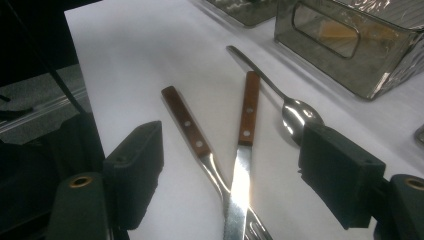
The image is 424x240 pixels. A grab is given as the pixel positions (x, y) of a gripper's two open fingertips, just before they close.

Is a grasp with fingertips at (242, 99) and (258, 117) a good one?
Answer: No

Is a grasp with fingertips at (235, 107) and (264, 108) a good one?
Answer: Yes

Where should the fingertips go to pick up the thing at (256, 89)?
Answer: [[232, 108], [268, 111]]

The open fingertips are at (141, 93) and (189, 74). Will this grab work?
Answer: No

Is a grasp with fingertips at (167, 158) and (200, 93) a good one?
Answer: Yes

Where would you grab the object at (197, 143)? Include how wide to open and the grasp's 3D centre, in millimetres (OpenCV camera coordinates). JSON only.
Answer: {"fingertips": [[159, 131], [208, 109]], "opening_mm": 54, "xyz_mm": [-28, 1, 223]}

